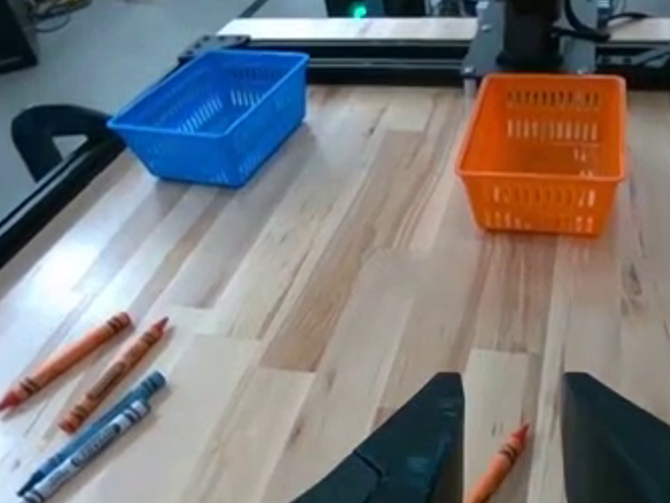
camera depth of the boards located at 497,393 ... 0.35 meters.
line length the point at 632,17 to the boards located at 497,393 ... 0.56 meters.
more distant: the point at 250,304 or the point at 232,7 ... The point at 232,7.
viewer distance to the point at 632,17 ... 0.71 meters.
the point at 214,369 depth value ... 0.41 meters.
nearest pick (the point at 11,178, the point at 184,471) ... The point at 184,471.
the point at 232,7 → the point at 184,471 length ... 3.57 meters.
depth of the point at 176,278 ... 0.49 meters.
